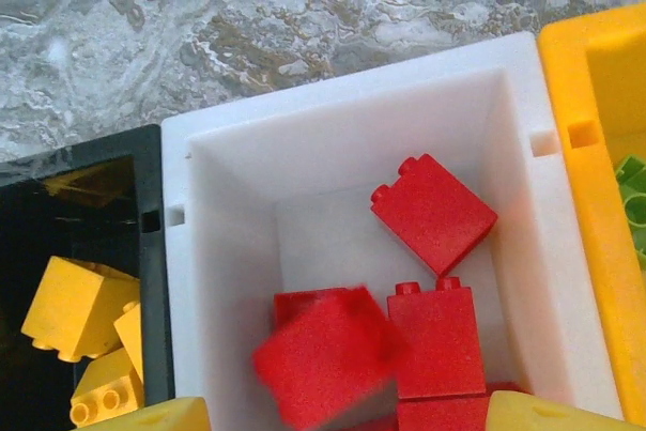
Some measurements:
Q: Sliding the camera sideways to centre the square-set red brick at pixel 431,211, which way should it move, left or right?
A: Right
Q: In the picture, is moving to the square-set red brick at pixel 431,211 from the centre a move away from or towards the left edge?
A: Away from
